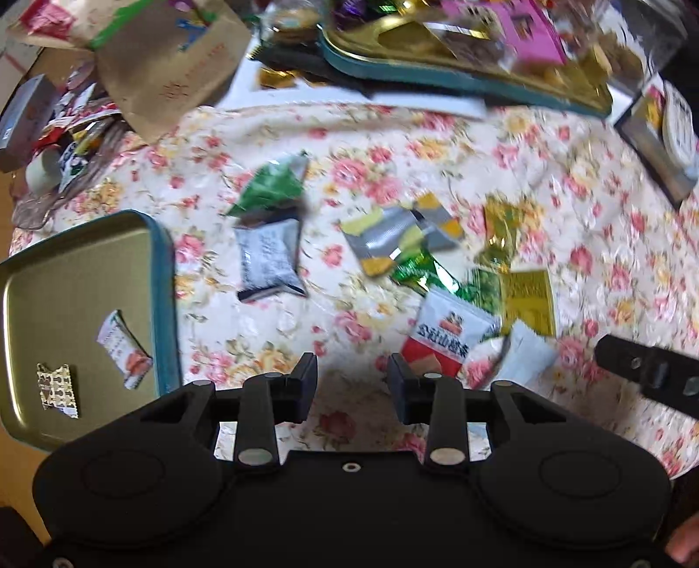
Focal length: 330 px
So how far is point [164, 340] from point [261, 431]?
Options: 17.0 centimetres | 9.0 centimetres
17.0 centimetres
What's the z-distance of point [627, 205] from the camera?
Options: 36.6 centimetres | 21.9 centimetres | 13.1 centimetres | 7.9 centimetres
21.9 centimetres
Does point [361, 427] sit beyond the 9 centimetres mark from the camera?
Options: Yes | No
Yes
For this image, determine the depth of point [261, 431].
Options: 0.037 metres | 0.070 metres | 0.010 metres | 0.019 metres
0.070 metres
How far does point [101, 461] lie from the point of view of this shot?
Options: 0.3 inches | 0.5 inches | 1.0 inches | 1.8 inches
1.8 inches
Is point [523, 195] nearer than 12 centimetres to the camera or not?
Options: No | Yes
No
